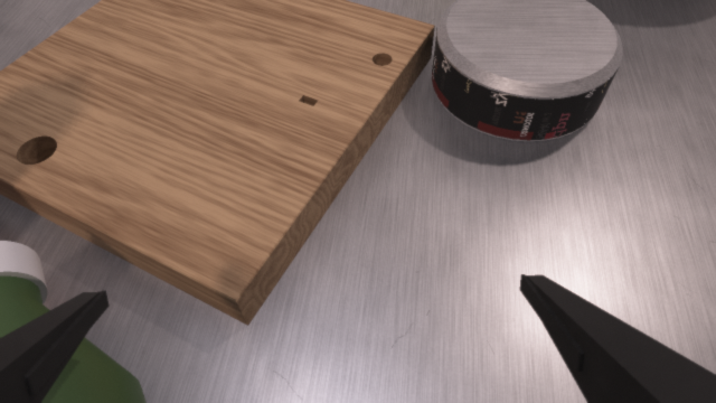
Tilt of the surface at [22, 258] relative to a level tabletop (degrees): 66 degrees
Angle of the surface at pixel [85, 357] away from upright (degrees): 26 degrees
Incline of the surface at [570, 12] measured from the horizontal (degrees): 0 degrees
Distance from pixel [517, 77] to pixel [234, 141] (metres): 0.123 meters
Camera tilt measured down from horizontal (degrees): 54 degrees
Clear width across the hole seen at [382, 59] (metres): 0.010 meters
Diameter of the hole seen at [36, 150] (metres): 0.016 meters
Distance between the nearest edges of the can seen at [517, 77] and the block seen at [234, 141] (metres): 0.005 meters
